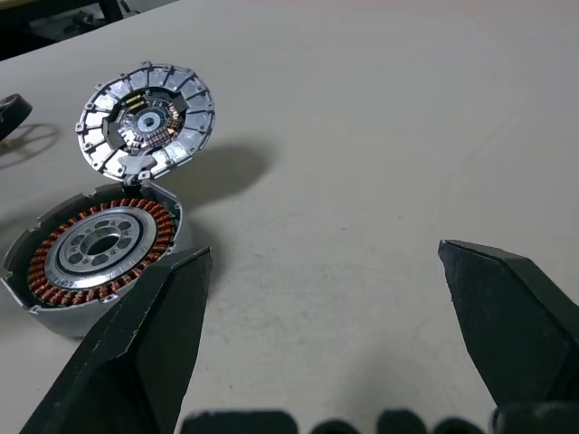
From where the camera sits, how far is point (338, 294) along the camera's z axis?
0.582ft

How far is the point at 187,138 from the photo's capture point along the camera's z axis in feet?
0.75

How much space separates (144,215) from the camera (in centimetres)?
20.1

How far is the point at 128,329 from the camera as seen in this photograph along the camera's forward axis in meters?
0.06

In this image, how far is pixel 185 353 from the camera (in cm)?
8.0

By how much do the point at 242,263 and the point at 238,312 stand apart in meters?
0.03

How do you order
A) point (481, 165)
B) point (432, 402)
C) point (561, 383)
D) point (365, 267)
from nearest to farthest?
point (561, 383) < point (432, 402) < point (365, 267) < point (481, 165)

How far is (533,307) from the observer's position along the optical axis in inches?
2.64

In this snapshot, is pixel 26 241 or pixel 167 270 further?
pixel 26 241

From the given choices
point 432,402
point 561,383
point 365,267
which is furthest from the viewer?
point 365,267

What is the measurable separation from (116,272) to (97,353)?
0.13 metres

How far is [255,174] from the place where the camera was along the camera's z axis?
0.829 feet

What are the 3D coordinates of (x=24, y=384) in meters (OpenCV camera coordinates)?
(-0.120, 0.077, 0.164)

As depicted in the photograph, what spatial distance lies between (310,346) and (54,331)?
0.13m

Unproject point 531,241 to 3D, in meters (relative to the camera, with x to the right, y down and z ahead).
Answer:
(0.128, 0.012, 0.183)

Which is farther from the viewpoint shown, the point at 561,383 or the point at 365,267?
the point at 365,267

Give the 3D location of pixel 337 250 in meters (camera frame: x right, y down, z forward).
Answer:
(0.029, 0.018, 0.196)

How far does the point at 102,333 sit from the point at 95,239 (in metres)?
0.15

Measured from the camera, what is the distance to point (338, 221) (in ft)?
0.69

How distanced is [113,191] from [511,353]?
0.702 ft

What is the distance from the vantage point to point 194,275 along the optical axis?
9.0 cm

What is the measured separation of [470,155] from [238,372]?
0.20 metres

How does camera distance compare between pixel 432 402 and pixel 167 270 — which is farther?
pixel 432 402
